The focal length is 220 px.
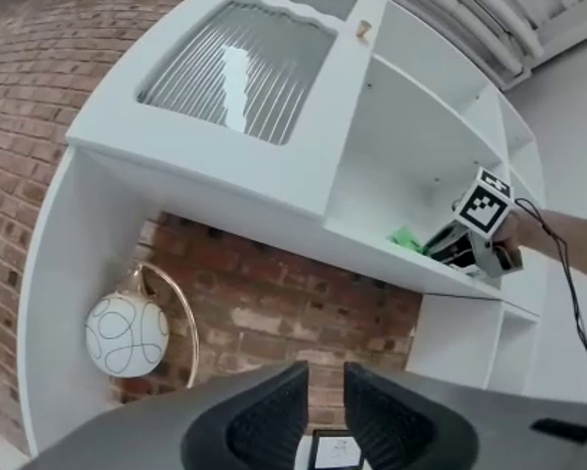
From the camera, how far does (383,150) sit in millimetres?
521

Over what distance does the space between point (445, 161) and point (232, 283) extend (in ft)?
1.993

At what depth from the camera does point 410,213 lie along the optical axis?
1.849 ft

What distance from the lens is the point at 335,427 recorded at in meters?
0.482

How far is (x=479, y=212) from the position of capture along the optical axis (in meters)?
0.237

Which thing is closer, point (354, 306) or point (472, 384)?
point (472, 384)

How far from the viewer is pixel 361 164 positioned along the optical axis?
548mm

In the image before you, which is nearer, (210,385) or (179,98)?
(210,385)

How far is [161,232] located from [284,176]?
402mm

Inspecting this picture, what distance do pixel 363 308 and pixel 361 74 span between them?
53.5 cm

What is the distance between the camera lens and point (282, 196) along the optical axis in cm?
21.0

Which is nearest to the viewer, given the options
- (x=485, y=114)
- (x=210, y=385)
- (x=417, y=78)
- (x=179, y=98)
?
(x=210, y=385)

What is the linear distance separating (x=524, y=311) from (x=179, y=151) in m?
0.712

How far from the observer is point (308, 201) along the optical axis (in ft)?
0.703

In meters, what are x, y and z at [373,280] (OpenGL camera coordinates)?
(0.224, -0.130, -0.576)

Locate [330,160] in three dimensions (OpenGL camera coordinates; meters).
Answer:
(0.038, 0.081, -0.228)

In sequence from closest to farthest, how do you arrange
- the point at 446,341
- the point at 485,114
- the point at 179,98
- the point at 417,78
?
the point at 179,98 < the point at 446,341 < the point at 485,114 < the point at 417,78

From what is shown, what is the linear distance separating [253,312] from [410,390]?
0.480 metres

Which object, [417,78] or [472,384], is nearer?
[472,384]

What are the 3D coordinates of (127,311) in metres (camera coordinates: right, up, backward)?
(-0.240, -0.102, -0.266)

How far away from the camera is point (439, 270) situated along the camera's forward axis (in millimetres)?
267

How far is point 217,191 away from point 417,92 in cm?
39.4

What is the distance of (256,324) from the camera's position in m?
0.495
